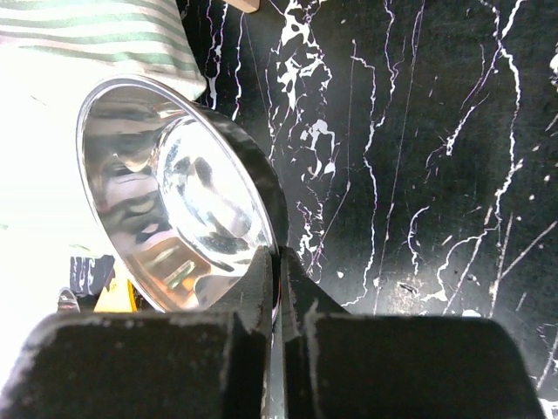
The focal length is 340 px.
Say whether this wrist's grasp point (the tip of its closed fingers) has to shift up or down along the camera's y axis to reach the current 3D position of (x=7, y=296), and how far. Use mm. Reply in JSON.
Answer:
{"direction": "down", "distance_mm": 129}

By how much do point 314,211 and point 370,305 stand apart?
2.95 inches

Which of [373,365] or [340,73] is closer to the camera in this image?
[373,365]

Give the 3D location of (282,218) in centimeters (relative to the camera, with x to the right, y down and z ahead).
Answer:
(0.0, 0.2, 14.1)

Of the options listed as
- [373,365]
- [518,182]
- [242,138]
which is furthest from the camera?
[518,182]

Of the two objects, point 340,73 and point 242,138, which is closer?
point 242,138

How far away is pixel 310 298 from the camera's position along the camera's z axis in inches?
3.54

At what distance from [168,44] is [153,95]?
0.145 metres

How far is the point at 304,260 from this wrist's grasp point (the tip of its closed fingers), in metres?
0.110

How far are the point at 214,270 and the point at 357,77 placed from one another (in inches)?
6.04

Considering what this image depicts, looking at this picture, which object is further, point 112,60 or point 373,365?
point 112,60

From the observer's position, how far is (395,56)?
0.205m

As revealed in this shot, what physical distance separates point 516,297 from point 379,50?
6.29 inches

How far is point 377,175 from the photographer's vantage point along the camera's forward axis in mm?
215

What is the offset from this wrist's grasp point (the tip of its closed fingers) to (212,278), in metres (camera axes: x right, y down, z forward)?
(-0.040, 0.019, 0.053)

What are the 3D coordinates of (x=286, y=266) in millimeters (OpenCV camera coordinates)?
(1, 18, 118)

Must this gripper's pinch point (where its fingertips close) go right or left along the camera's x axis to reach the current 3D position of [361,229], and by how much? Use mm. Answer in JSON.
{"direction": "right", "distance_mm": 53}

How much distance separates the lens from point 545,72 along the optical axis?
0.158m

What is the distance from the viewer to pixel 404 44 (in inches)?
7.91

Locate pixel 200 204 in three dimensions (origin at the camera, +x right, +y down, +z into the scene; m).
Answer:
(-0.047, -0.005, 0.198)

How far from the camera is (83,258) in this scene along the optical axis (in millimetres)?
576

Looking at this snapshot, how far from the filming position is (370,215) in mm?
220

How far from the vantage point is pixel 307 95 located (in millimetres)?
250

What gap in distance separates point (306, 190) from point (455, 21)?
0.444 ft

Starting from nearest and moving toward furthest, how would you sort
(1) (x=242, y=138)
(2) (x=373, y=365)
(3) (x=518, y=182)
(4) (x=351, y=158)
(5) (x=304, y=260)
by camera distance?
(2) (x=373, y=365) < (1) (x=242, y=138) < (3) (x=518, y=182) < (4) (x=351, y=158) < (5) (x=304, y=260)

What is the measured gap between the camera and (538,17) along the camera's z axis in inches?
6.25

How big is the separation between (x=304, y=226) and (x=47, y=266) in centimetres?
60.5
